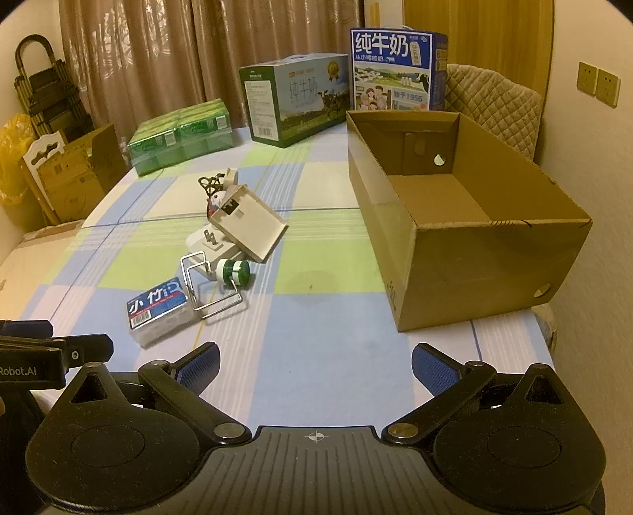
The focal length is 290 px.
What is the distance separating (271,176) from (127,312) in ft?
1.23

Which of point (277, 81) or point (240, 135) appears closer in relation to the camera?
point (277, 81)

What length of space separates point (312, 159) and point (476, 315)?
45.5 cm

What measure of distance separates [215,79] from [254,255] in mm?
1431

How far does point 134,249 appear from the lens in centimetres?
43.0

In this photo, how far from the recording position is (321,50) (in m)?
1.20

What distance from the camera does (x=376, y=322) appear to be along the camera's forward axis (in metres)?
0.30

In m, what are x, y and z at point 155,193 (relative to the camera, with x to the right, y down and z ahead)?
(-0.350, -0.177, 0.562)

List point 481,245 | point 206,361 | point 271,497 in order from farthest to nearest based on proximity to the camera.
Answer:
1. point 481,245
2. point 206,361
3. point 271,497

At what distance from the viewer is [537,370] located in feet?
0.23

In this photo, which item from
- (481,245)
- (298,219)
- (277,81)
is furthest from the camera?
(277,81)

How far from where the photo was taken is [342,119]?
0.75 meters

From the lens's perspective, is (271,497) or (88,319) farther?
(88,319)

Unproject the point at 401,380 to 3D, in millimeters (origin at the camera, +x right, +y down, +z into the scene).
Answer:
(80, 98, 254)

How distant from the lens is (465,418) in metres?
0.06

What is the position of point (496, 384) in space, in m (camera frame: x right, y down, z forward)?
(0.057, 0.035, 0.076)

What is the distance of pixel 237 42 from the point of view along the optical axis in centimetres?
116.7

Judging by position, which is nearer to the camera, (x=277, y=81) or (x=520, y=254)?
(x=520, y=254)

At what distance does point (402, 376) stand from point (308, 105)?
63.1 centimetres

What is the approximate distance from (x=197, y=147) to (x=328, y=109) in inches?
13.80

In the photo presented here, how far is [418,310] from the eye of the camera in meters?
0.27

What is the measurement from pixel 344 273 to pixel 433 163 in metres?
0.31

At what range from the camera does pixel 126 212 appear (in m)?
0.52
